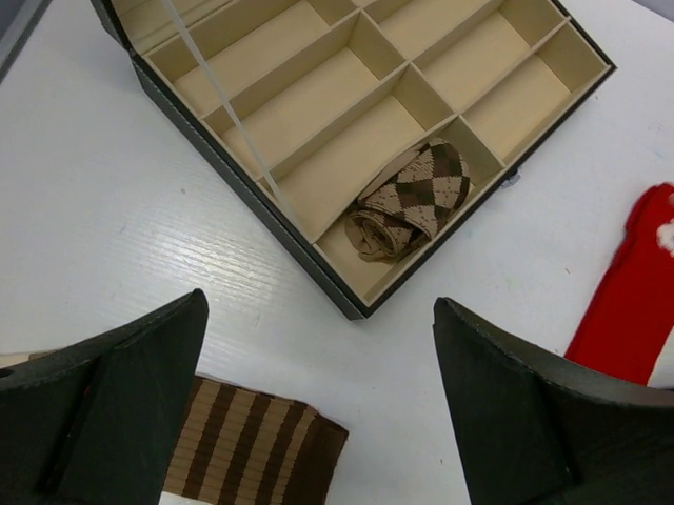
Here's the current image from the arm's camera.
Input: Along the approach direction, how far is the wooden box @ (335,84) past the fingertips?
Output: about 26.0 centimeters
Input: Is the pointing axis of your fingers within 3 centimeters of the wooden box @ (335,84)? Return a boolean.
Output: false
Input: Would lining up on the red sock @ (623,331) mean heading right? Return a boolean.
Output: true
